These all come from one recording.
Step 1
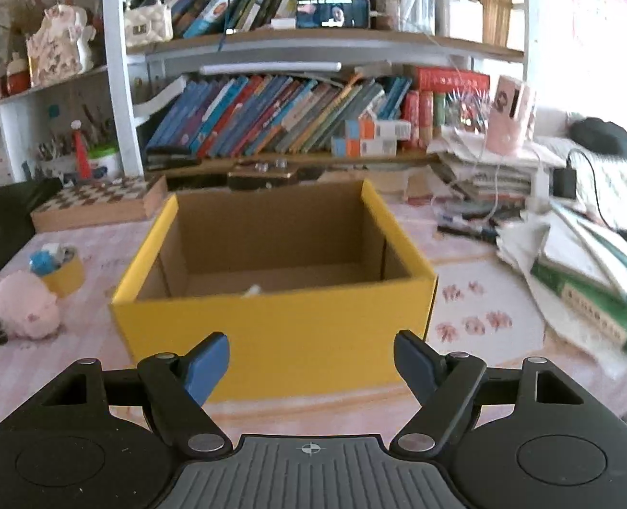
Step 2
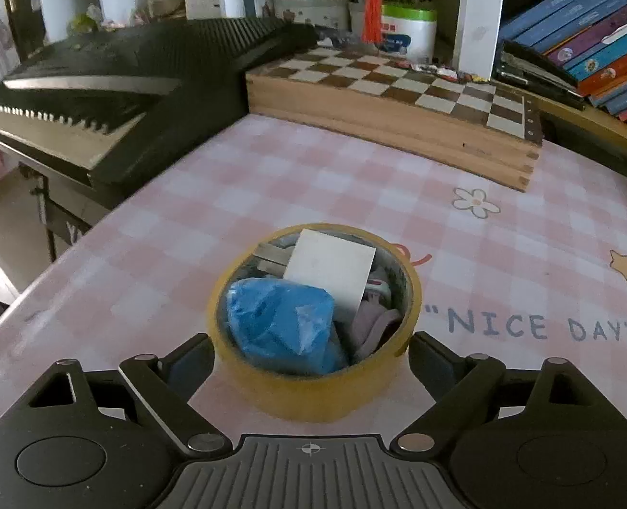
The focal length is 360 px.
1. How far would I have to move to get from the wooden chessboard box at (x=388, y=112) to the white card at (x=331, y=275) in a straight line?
Around 210 mm
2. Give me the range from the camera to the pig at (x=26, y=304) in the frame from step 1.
Around 313 mm
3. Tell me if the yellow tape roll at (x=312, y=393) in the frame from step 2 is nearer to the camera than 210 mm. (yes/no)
Yes
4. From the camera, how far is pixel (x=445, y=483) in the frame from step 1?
Around 45 mm
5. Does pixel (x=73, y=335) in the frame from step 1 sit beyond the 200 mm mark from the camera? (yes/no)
Yes
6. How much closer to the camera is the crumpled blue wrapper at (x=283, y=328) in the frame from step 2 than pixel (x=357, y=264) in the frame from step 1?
364 mm
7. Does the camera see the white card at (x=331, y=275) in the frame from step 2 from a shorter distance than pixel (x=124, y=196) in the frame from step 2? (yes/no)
Yes
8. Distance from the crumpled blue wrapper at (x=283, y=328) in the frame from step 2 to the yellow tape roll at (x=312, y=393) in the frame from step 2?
Around 23 mm
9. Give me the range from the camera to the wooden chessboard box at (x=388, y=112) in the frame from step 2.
Around 280 mm
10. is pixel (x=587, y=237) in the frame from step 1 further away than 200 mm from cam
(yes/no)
Yes
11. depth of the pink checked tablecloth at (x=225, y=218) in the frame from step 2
Around 240 mm
